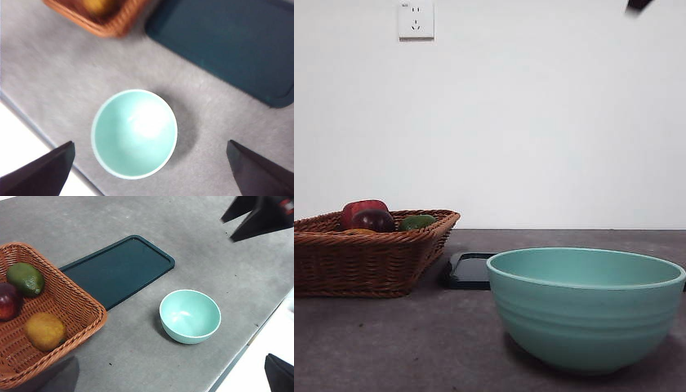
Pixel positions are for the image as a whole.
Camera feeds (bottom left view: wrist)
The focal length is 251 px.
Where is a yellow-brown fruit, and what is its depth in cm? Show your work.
Position in the image: (26, 279)
Opposite edges: (11, 265), (41, 292)
Span in pixels = √((41 − 11)² + (292 − 265)²) = 40 px
True span ≈ 7.4 cm
Depth = focal length × true span / span in pixels = 251 × 7.4 / 40 = 46.4 cm
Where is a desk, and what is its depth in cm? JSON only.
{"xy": [175, 218], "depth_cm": 80.4}
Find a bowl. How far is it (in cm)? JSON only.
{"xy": [189, 315], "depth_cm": 53.4}
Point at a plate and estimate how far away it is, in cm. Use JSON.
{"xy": [119, 267], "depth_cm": 61.2}
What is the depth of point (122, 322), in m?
0.51
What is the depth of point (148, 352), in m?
0.47
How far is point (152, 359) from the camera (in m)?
0.46
